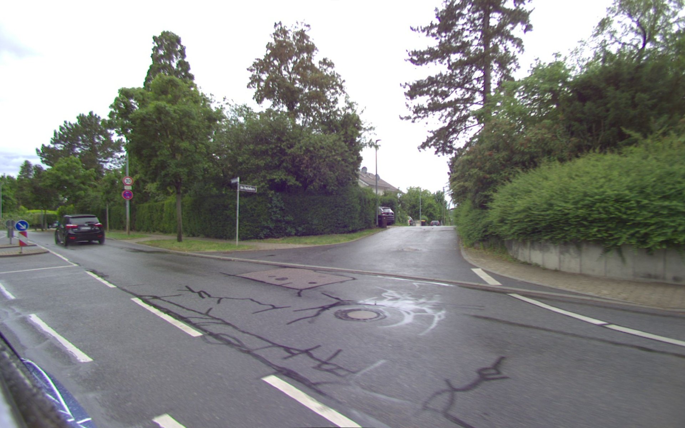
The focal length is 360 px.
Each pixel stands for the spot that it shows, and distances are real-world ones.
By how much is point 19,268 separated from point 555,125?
18280mm

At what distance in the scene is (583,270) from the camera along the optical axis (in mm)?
8278

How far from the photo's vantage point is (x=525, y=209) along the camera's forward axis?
391 inches

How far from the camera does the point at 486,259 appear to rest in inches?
414

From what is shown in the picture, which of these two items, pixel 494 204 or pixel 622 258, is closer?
pixel 622 258

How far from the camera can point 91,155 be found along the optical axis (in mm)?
37995

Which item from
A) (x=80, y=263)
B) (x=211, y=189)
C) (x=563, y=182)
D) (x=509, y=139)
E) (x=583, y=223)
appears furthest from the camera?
(x=211, y=189)

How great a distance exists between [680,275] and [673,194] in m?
1.59

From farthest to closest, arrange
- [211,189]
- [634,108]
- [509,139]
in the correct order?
1. [211,189]
2. [509,139]
3. [634,108]

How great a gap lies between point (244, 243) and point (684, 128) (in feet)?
54.0

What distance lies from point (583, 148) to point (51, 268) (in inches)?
679

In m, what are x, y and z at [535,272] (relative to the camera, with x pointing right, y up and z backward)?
(4.72, -1.38, -8.49)

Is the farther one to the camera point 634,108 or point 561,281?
point 634,108

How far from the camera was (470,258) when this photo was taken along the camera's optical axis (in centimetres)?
1088

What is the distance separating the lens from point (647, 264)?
7.39 meters

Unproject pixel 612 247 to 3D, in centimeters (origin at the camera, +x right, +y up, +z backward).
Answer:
(603, -74, -780)

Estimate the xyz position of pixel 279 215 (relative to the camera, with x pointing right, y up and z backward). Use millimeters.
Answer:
(-2996, -125, -18430)

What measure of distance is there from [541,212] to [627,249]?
1973mm

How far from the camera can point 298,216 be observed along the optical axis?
744 inches

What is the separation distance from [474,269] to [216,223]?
1473cm

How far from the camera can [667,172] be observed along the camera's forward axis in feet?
24.4

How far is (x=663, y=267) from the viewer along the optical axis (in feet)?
23.6

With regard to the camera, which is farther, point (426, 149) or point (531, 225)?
point (426, 149)
